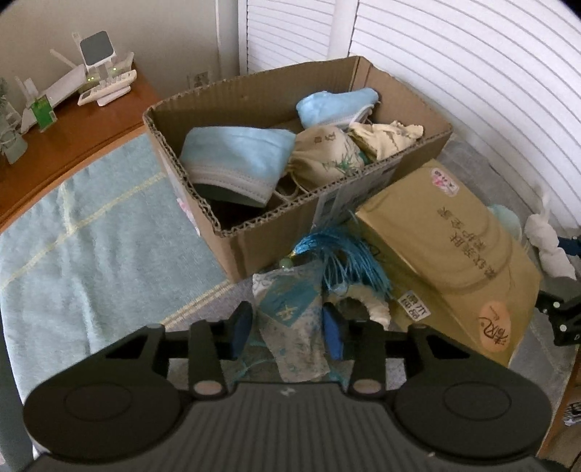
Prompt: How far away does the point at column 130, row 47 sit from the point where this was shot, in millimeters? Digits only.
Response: 476

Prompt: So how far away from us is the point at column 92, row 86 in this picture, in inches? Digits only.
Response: 15.2

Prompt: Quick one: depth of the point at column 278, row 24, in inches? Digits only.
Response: 18.9

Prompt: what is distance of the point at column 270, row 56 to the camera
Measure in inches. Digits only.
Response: 22.7

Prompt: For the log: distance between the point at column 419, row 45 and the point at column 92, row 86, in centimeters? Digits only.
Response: 60.4

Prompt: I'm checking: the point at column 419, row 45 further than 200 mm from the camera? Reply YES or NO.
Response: YES

